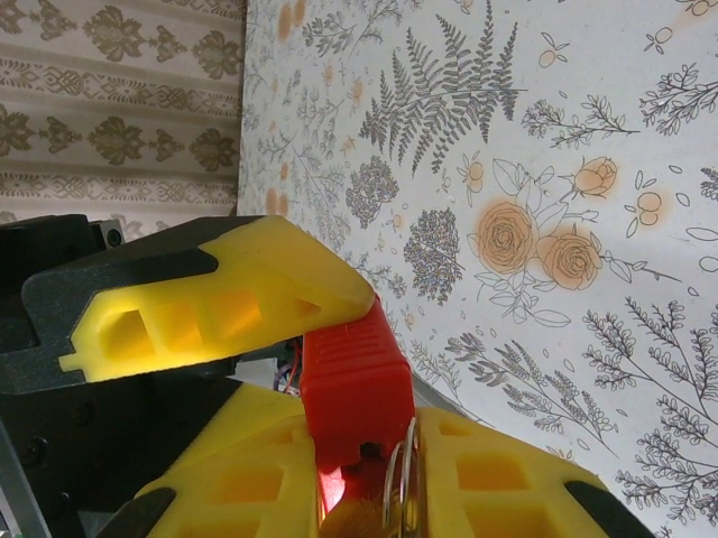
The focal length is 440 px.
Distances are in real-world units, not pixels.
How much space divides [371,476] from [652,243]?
156 millimetres

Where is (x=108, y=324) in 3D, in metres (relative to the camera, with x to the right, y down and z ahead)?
(-0.054, 0.012, 0.092)

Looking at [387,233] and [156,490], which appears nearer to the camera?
[156,490]

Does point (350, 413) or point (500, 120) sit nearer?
point (350, 413)

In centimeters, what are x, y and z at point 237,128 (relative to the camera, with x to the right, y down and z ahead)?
(-20.2, -22.7, 70.7)

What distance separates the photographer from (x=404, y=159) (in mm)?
311

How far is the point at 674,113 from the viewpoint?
0.166m

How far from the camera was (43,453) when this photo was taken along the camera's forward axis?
0.340ft

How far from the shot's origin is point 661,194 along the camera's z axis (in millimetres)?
171

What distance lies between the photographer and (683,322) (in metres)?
0.167

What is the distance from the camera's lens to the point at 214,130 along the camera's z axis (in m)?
0.690

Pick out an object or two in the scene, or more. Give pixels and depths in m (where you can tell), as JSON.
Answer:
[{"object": "padlock", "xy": [353, 376], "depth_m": 0.078}, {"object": "metal key ring", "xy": [398, 493]}]

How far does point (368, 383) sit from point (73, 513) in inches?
3.54

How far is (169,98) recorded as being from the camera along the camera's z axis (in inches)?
25.40

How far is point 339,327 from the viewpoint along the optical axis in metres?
0.098

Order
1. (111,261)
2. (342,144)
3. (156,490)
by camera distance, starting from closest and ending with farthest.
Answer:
(156,490), (111,261), (342,144)

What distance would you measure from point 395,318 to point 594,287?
0.515 feet

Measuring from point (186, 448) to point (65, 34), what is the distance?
25.90 inches
